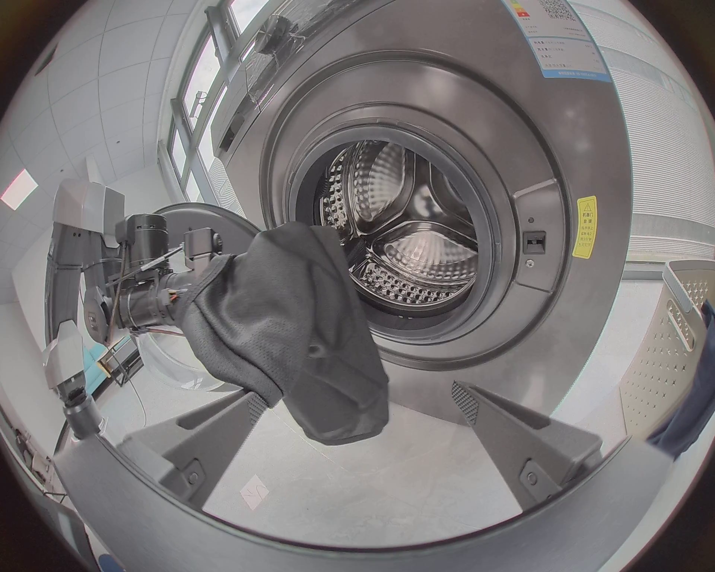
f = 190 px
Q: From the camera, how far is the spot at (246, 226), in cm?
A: Around 32 cm
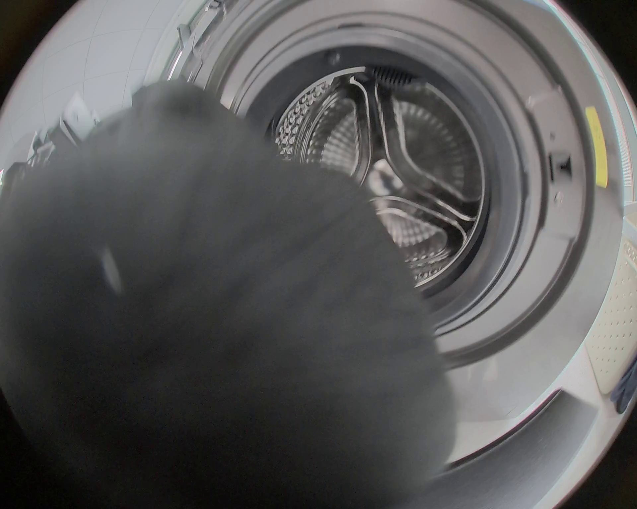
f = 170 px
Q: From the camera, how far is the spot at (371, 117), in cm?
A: Around 32 cm
